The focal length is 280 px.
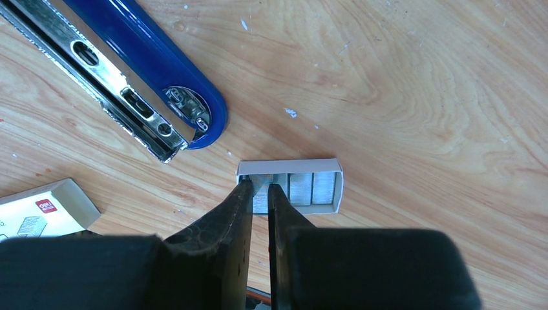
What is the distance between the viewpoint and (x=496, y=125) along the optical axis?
0.148m

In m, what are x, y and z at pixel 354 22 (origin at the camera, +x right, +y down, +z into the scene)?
(0.036, -0.057, 0.119)

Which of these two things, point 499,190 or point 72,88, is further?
point 499,190

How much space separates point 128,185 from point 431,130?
0.172 meters

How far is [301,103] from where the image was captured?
0.451 feet

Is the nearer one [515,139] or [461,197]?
[515,139]

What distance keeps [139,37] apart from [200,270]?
10.2cm

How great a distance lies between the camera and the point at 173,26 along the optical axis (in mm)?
118

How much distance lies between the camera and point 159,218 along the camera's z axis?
0.572 ft

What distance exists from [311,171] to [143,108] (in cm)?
8.6

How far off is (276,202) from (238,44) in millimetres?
71

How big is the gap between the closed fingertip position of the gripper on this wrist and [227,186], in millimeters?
24

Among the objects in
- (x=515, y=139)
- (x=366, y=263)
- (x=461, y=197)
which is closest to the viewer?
(x=366, y=263)

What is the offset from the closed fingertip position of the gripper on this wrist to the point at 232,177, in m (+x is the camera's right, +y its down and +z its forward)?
(-0.016, -0.004, 0.010)

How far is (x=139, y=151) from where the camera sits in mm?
149

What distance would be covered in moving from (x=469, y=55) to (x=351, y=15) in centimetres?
6.0

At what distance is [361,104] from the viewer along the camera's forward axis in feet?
0.457

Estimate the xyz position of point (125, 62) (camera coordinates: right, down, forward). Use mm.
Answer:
(-55, -34, 104)

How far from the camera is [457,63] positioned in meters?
0.130

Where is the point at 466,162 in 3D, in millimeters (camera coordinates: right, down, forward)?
(113, 5, 160)

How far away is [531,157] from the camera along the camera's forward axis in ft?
0.522

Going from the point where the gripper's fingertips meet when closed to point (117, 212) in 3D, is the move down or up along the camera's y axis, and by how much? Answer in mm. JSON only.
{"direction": "down", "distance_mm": 19}

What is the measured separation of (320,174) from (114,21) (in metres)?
0.117

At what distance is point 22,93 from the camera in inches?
5.14

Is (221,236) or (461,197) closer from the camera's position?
(221,236)

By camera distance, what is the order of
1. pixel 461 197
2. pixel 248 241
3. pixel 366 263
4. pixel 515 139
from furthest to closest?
pixel 461 197
pixel 515 139
pixel 248 241
pixel 366 263

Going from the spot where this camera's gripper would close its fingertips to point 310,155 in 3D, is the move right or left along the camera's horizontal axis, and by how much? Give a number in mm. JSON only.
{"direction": "right", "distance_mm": 28}
